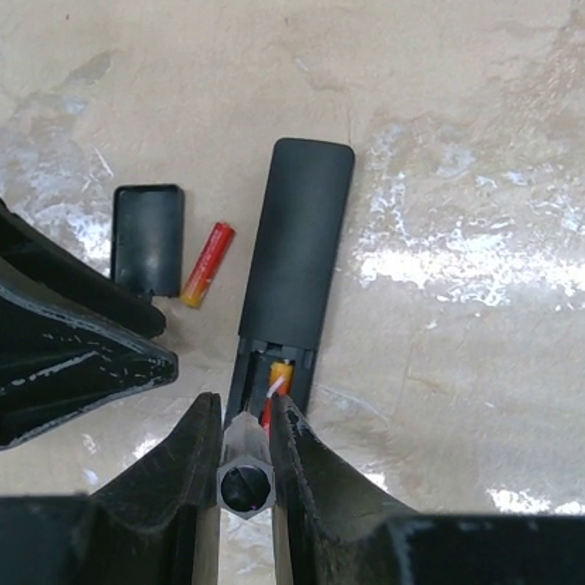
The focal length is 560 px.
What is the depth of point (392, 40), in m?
0.254
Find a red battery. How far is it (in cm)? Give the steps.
Position in the image: (223, 233)
Opposite edges: (187, 304), (227, 224)
Apparent span = √((227 − 187)² + (304 − 224)²) = 89 px
True span ≈ 4.3 cm
Distance from the camera = focal length × true span / apparent span = 560 × 4.3 / 89 = 27.1 cm
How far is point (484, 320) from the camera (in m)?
0.241
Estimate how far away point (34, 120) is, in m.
0.311
